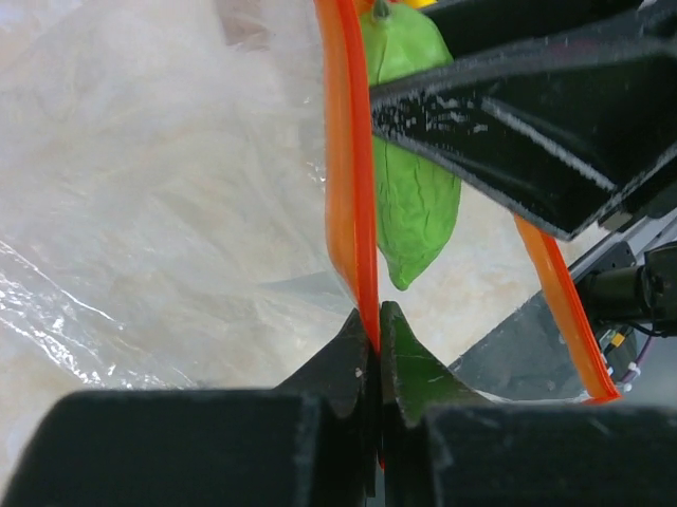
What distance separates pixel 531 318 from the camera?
0.455 m

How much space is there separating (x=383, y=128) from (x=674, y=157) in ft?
0.284

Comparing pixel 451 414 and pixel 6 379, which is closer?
pixel 451 414

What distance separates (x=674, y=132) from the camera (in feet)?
0.375

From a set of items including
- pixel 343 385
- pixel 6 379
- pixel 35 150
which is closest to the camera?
pixel 343 385

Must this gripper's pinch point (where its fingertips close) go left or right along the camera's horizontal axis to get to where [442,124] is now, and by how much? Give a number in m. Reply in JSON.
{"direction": "right", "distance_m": 0.018}

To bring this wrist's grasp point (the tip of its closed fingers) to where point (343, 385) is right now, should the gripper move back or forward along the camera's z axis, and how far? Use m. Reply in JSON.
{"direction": "back", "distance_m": 0.067}

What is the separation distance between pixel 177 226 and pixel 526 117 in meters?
0.252

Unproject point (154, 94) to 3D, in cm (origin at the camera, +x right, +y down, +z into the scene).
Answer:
(-12.7, -11.1, 32.8)

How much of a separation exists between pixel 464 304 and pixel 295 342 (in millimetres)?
170

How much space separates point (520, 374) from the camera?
434 mm

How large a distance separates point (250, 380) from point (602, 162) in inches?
10.38

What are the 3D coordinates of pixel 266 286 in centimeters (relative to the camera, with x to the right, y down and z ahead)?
(-5.2, 2.4, 33.9)

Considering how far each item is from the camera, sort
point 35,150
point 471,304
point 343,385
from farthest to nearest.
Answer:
1. point 471,304
2. point 35,150
3. point 343,385

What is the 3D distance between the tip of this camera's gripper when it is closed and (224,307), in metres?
0.197

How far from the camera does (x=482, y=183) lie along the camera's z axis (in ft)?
0.469

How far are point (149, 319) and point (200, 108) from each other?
6.07 inches

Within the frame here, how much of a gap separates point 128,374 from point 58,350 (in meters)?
0.040

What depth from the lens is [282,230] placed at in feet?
1.157

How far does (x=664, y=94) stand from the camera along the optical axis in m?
0.116

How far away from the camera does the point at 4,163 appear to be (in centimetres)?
28.2

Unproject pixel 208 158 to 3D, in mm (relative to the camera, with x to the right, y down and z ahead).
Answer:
(-92, -68, 337)

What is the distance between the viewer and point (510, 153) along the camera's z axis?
0.138 m

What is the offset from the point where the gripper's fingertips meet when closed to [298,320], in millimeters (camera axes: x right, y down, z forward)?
(-42, 31, 197)

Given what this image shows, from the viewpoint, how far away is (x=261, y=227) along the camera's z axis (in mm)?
345

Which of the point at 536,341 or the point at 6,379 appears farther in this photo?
the point at 536,341

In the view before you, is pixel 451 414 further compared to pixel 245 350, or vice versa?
pixel 245 350
